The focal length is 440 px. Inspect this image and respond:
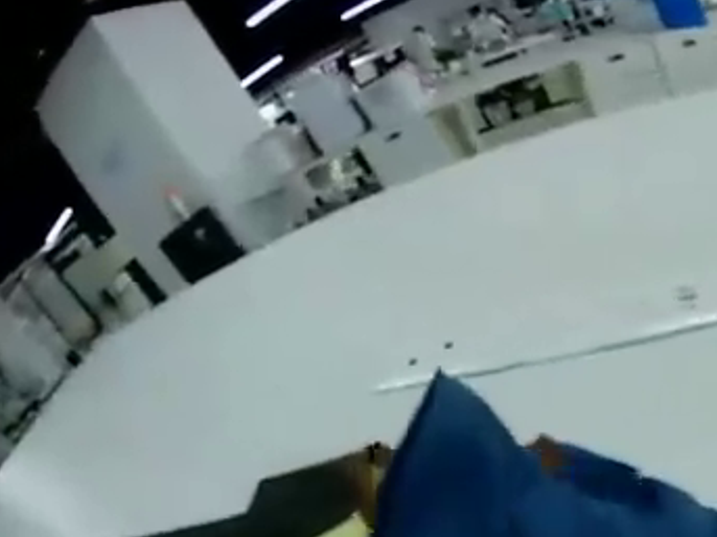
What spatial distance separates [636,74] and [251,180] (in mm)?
2341

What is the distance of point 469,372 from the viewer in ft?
1.06

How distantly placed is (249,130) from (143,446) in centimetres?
282.7

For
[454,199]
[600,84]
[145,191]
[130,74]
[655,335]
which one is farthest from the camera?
[145,191]

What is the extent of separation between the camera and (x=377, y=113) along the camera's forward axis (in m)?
2.23

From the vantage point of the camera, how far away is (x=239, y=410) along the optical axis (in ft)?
1.53

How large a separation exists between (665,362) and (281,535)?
0.951ft

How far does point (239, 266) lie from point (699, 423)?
1083 millimetres

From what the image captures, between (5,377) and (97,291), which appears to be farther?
(97,291)

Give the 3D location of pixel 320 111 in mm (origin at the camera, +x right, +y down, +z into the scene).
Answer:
(-201, -861, 2284)

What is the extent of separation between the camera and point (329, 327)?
526 millimetres

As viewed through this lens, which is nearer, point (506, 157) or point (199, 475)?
point (199, 475)

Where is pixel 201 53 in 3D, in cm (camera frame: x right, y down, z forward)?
(-113.7, -165.4, 285.9)

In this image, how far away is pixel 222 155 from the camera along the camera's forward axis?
2.73 meters

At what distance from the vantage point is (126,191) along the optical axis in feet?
8.87

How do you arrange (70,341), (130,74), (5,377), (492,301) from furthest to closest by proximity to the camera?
(70,341)
(5,377)
(130,74)
(492,301)

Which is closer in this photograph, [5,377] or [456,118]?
[456,118]

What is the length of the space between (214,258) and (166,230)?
540mm

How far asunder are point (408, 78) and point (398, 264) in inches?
77.21

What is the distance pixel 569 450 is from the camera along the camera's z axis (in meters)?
0.20

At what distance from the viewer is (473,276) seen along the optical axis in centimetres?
44.9

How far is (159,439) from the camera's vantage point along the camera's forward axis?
1.689ft

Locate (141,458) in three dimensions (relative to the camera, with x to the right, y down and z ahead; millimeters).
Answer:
(-295, 242, 496)
